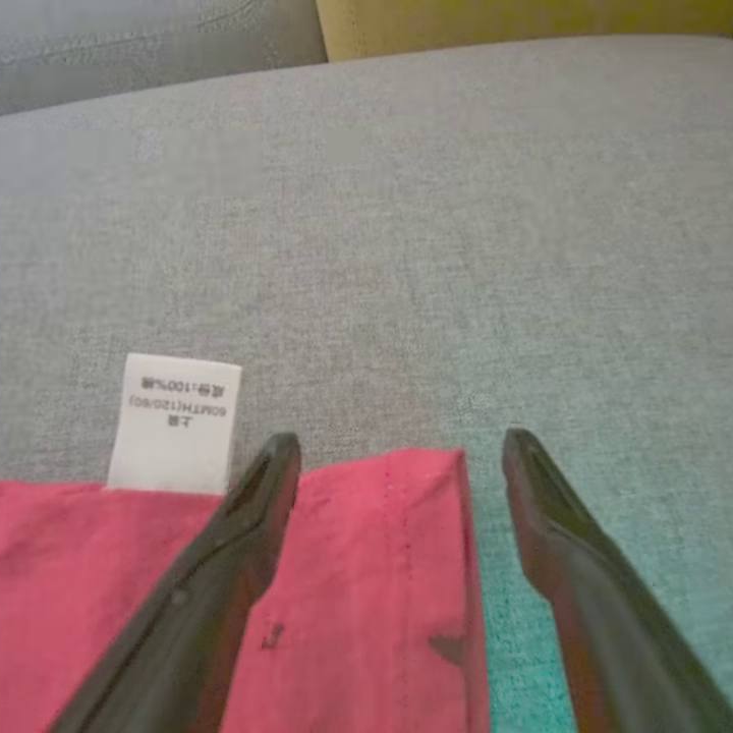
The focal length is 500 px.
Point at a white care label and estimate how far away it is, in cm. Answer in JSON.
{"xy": [172, 449], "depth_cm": 11.9}
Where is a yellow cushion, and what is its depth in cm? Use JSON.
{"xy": [372, 26], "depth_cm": 33.1}
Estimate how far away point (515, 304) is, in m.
0.156
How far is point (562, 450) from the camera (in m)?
0.132
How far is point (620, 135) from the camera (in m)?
0.200
